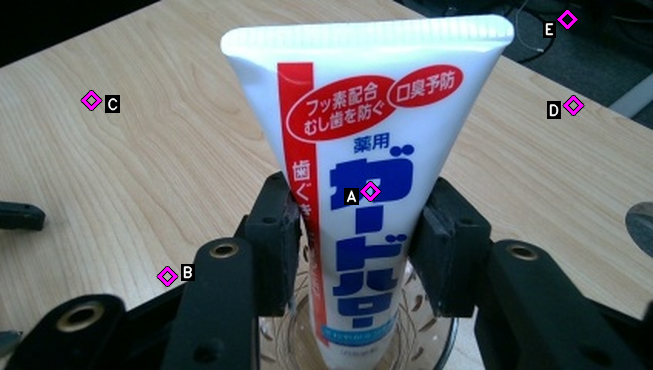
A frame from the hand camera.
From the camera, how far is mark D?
11.3 inches
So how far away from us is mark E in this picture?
56.8 inches
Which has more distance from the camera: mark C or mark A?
Mark C
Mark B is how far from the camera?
8.8 inches
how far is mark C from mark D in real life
17.7 inches
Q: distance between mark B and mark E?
72.9 inches
